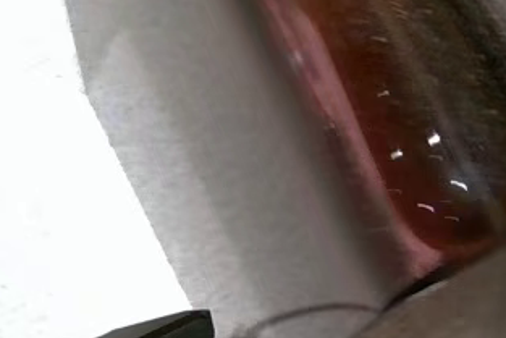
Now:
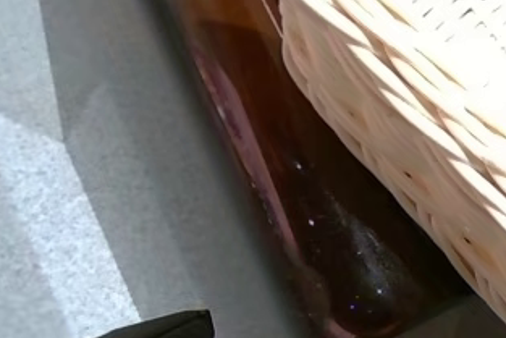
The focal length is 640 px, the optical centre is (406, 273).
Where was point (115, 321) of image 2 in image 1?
[150, 282]
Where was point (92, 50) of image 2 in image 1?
out of view
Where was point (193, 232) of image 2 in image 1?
[226, 185]
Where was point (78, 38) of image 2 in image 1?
out of view
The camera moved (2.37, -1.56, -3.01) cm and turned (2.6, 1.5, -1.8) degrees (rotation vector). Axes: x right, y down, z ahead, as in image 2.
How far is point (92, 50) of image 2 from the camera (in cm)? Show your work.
Same point in image 1: out of view, so can't triangulate
Estimated depth ~ 53.0 cm
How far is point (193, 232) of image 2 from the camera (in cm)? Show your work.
Same point in image 1: (226, 185)
Lens distortion: small
Corrected for the turn = (226, 185) rotated by (-2.6, -1.5, 1.8) degrees = (211, 208)
Parallax in y = 208 - 232 = -24 px
Pixels from centre = 208 - 273 = -65 px
Depth = (focal length * move down - pixels from centre * move ahead) / parallax = (640 * (-1.56) - (-65) * (-3.01)) / (-24) = (-998.4 - 195.65) / (-24) = -1194.05 / (-24) = 49.8 cm
